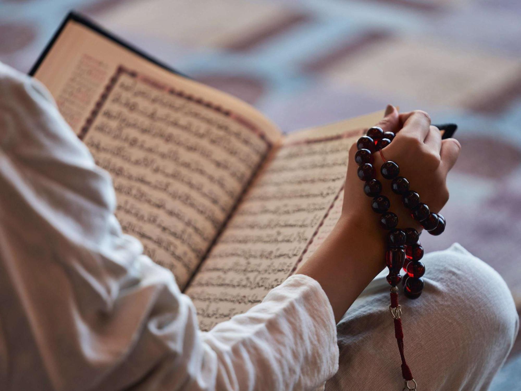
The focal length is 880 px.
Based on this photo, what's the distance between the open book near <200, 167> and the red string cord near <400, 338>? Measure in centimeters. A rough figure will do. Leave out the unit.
30

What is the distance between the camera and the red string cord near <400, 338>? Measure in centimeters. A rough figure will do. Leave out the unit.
64

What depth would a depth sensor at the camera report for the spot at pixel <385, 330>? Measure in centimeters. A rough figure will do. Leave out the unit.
66

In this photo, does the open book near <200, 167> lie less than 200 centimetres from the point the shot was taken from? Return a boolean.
true

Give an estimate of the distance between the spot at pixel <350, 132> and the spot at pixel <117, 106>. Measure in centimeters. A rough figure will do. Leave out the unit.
25

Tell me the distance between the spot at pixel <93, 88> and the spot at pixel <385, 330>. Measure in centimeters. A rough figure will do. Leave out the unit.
41

